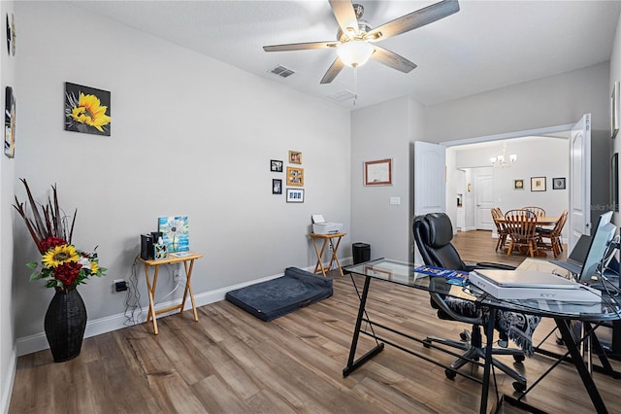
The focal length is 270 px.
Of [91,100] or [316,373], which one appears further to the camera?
[91,100]

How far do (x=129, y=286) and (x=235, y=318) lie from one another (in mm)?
1047

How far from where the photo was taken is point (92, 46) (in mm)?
2422

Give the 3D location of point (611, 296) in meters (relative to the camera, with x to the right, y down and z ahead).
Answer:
(1.45, 0.43, 1.32)

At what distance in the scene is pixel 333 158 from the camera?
4727 millimetres

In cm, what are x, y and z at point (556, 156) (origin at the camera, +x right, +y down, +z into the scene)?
(687, -140, 764)

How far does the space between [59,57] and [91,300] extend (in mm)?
2070

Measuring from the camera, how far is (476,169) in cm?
988

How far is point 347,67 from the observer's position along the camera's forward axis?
3381 mm

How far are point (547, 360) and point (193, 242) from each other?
130 inches

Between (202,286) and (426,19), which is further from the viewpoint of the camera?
(202,286)

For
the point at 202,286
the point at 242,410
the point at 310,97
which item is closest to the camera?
the point at 242,410

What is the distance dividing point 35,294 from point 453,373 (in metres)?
3.16

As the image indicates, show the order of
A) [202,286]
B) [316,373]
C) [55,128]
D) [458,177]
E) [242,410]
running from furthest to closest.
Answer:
[458,177] > [202,286] > [55,128] > [316,373] > [242,410]

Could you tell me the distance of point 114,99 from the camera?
2.54 metres

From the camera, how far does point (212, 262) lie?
321 cm

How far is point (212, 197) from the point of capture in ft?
10.5

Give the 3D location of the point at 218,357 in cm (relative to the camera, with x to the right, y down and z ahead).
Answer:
(-70, 115, 210)

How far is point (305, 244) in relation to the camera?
4.29 metres

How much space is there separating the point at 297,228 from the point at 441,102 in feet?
10.4

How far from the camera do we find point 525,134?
12.5 ft

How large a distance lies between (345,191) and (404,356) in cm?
322
